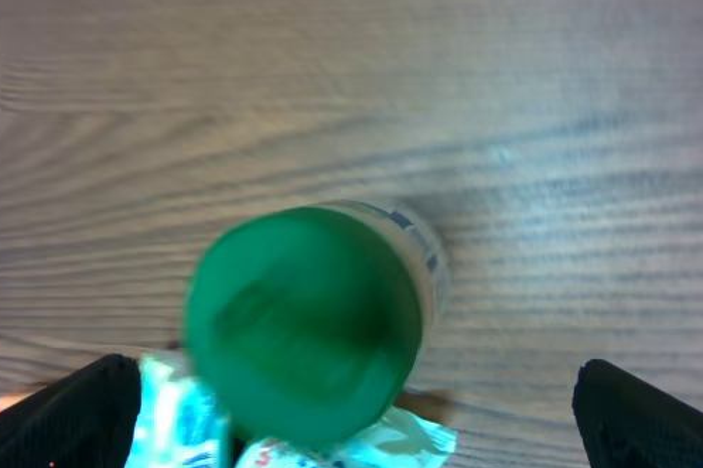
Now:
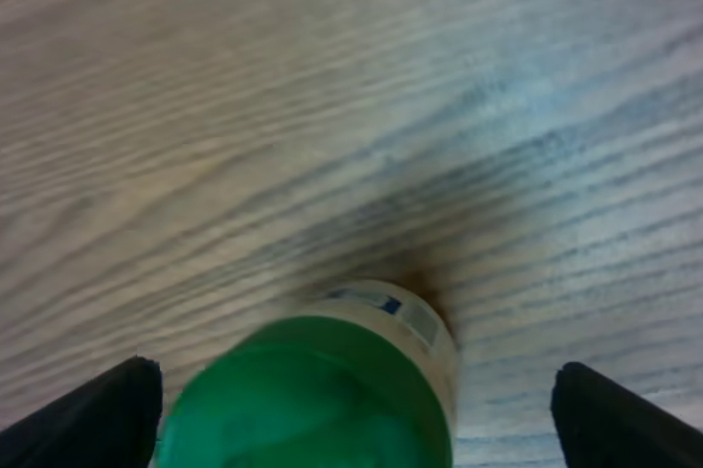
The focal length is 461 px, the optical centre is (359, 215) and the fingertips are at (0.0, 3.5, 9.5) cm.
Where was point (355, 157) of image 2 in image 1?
[470, 148]
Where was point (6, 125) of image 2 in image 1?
[151, 32]
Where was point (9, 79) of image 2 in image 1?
out of view
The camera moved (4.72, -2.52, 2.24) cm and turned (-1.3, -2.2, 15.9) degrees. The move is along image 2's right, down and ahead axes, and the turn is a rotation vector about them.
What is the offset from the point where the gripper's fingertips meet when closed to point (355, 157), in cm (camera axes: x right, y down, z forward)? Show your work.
Same point in image 1: (470, 148)
Lens distortion: small
Corrected for the turn = (470, 148) rotated by (1.3, 2.2, -15.9) degrees = (465, 106)
Parallax in x = 465 - 355 = 110 px
Pixels from centre = 465 - 359 = 106 px
Depth = (focal length · move right - pixels from centre · move ahead) / parallax = (461 · 4.72 - 106 · 2.24) / 110 = (2175.92 - 237.44) / 110 = 1938.48 / 110 = 17.6 cm
Right of the camera = (x - centre x) · depth / focal length = (355 - 359) · 17.6 / 461 = -0.2 cm
Down from the camera = (y - centre y) · depth / focal length = (157 - 215) · 17.6 / 461 = -2.2 cm
Offset = (right, down, depth) - fingertips = (-0.2, -2.2, 17.6) - (0.0, 3.5, 9.5) = (-0.2, -5.7, 8.1) cm
Between the fingers? no
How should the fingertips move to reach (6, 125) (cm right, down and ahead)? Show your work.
Same point in image 1: (151, 32)
Lens distortion: small
Corrected for the turn = (151, 32) rotated by (1.3, 2.2, -15.9) degrees = (127, 85)
Parallax in x = 127 - 6 = 121 px
Pixels from centre = 127 - 359 = -232 px
Depth = (focal length · move right - pixels from centre · move ahead) / parallax = (461 · 4.72 - (-232) · 2.24) / 121 = (2175.92 - (-519.68)) / 121 = 2695.6 / 121 = 22.3 cm
Right of the camera ≈ -17.3 cm
Down from the camera ≈ -4.5 cm
Offset = (right, down, depth) - fingertips = (-17.3, -4.5, 22.3) - (0.0, 3.5, 9.5) = (-17.3, -8.0, 12.8) cm
Between the fingers? no
